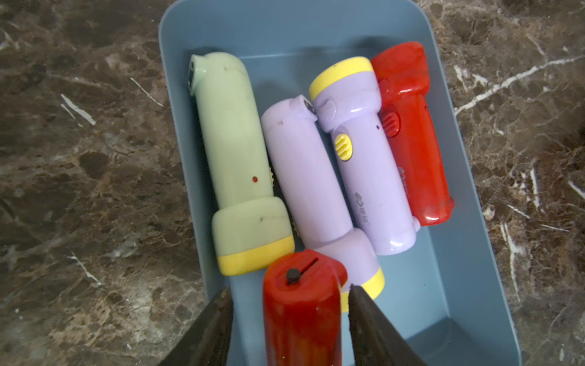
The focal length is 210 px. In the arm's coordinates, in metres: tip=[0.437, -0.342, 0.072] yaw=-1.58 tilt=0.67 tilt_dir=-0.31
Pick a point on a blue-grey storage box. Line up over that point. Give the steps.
Blue-grey storage box: at (441, 300)
Spot straight below the gripper: (290, 298)
Gap right in the image: about 0.146 m
Gap up in the image: about -0.031 m
Image right, in the arm's axes = (cos(yaw), sin(yaw)) = (cos(-1.58), sin(-1.58)) = (-0.009, -1.000)
Image up, in the arm's axes = (-sin(yaw), cos(yaw)) = (1.000, -0.009)
Move = gap right * image right + gap up * image up = 0.146 * (-0.009, -1.000) + (-0.031) * (1.000, -0.009) = (-0.032, -0.146) m
New position = tip + move = (0.437, -0.342) + (-0.032, -0.146) = (0.405, -0.488) m
Length of the move = sqrt((-0.032)^2 + (-0.146)^2) = 0.149 m
Already lined up (within 0.02 m)? 0.149 >= 0.02, so no
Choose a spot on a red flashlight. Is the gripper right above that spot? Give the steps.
Red flashlight: at (401, 67)
Spot straight below the gripper: (290, 298)
Gap right in the image: about 0.081 m
Gap up in the image: about 0.131 m
Image right, in the arm's axes = (cos(yaw), sin(yaw)) = (cos(-1.58), sin(-1.58)) = (-0.009, -1.000)
Image up, in the arm's axes = (-sin(yaw), cos(yaw)) = (1.000, -0.009)
Move = gap right * image right + gap up * image up = 0.081 * (-0.009, -1.000) + 0.131 * (1.000, -0.009) = (0.130, -0.082) m
New position = tip + move = (0.437, -0.342) + (0.130, -0.082) = (0.567, -0.424) m
Length of the move = sqrt(0.130^2 + (-0.082)^2) = 0.154 m
Lined up (within 0.02 m)? 0.154 >= 0.02, so no
